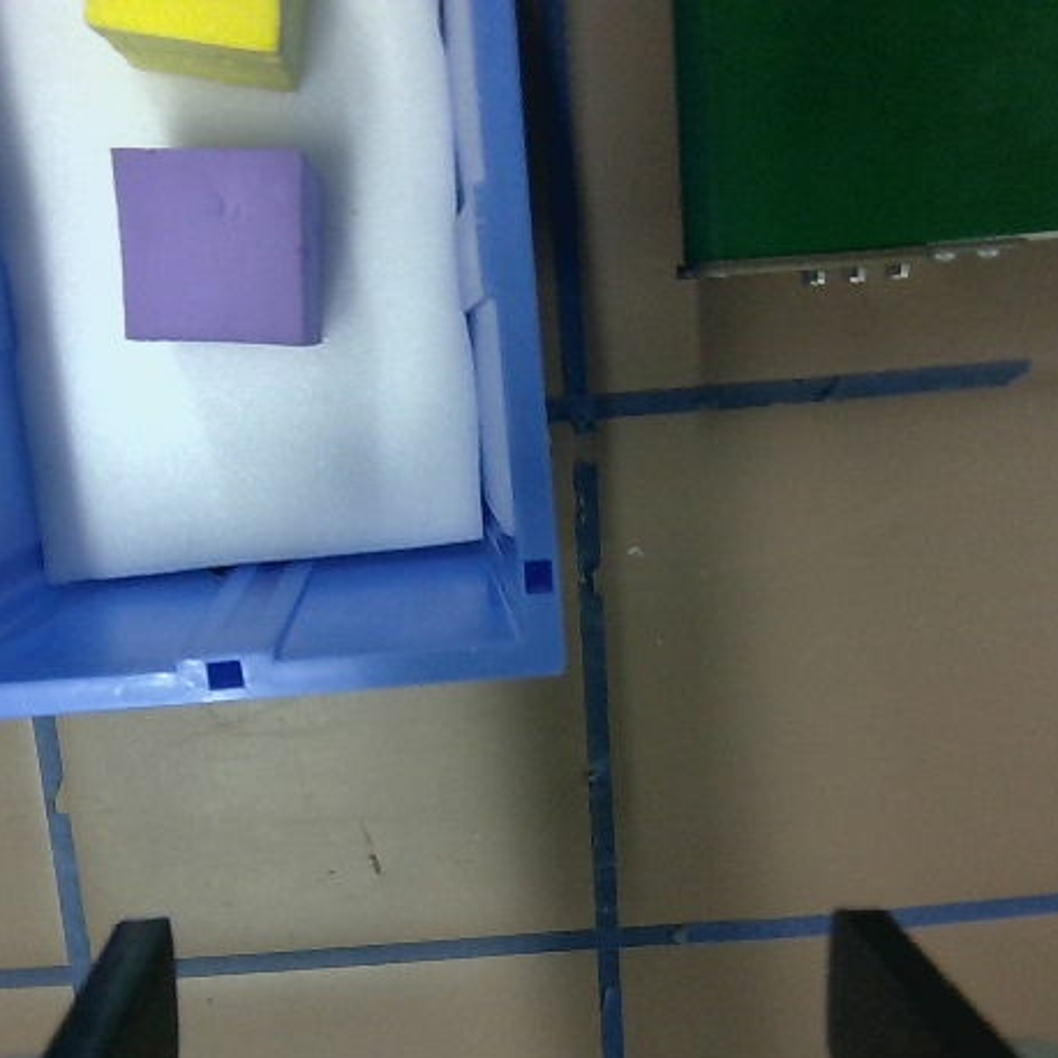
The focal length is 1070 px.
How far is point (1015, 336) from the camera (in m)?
0.43
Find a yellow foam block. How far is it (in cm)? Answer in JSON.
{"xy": [215, 40], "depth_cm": 32.7}
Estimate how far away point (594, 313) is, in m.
0.43
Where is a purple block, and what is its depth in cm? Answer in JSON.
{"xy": [222, 225], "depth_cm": 33.8}
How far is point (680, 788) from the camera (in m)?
0.47
